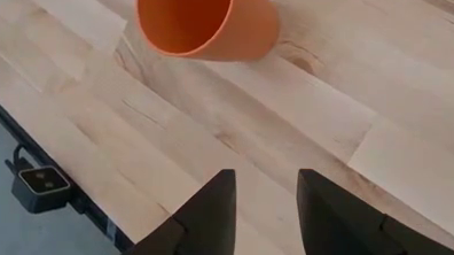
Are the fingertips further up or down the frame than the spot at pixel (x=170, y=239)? up
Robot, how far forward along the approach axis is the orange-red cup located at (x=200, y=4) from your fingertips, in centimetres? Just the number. 21.9
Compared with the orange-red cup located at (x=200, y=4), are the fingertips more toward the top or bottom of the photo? bottom
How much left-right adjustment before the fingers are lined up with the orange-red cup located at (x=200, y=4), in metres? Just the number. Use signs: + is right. -0.039
